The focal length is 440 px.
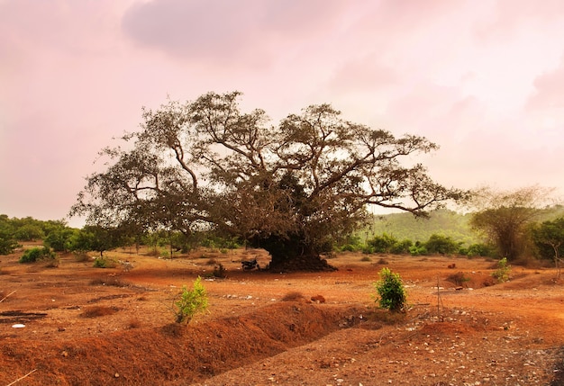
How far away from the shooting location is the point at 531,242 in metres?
26.2

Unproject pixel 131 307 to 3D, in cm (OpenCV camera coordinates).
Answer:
(-366, 279, 1062)

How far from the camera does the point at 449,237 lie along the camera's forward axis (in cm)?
4075

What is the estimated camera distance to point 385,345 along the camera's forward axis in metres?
7.72

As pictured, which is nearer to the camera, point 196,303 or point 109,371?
point 109,371

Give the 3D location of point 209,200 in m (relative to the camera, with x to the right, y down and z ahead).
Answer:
(-3.16, 0.31, 18.95)

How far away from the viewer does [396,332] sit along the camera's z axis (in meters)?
8.43

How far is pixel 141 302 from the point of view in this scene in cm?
1131

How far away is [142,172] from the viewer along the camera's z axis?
20.6 m

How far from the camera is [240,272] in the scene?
22.5 m

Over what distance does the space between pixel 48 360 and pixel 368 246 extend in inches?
1449

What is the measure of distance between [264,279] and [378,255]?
22618mm

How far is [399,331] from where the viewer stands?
8.46 m

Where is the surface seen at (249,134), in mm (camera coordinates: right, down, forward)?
(-1644, -2928, 21750)

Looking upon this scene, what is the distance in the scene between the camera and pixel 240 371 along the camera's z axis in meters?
7.14

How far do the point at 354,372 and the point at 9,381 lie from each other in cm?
480

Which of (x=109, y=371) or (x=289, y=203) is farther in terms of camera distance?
(x=289, y=203)

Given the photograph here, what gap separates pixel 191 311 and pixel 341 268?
1747 cm

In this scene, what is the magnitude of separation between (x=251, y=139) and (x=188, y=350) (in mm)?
15392

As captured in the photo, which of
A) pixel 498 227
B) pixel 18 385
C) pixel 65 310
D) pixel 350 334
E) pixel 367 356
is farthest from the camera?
pixel 498 227

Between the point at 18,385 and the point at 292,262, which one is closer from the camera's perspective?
the point at 18,385

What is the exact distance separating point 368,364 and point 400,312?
9.39 feet

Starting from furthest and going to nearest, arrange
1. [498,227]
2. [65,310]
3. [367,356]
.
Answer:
1. [498,227]
2. [65,310]
3. [367,356]
